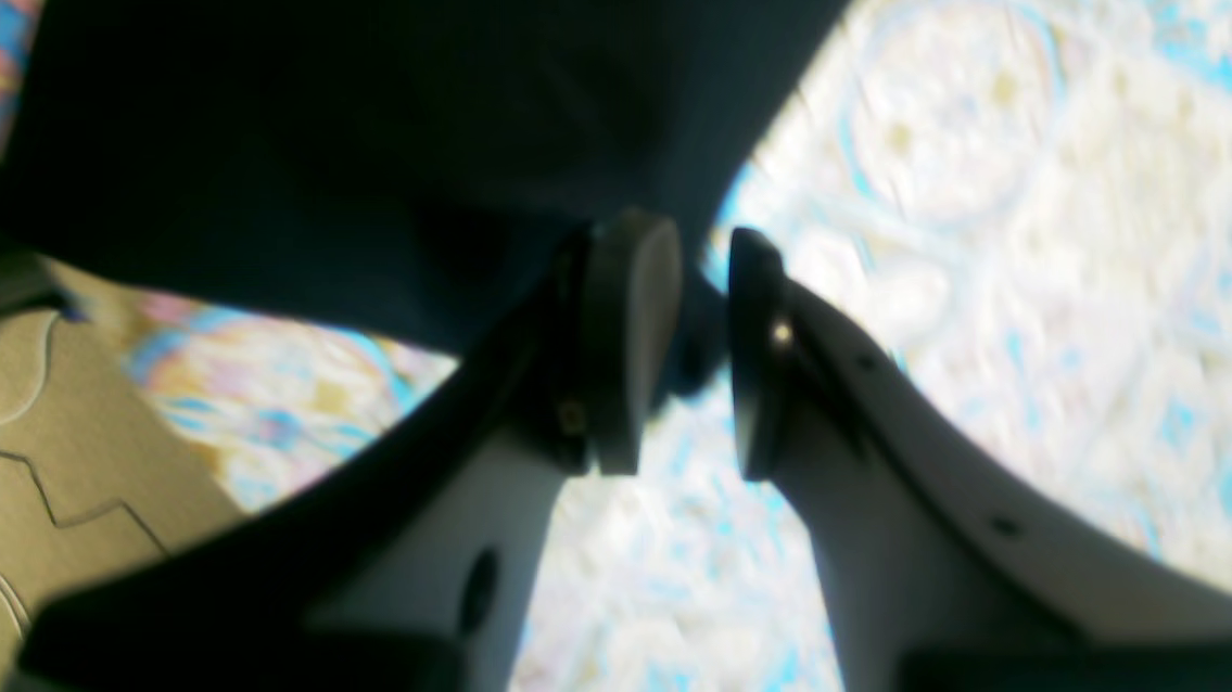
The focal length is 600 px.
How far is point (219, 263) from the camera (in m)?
0.179
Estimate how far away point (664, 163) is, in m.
0.197
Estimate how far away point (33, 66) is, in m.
0.157
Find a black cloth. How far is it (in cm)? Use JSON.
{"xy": [351, 97], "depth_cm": 17.4}
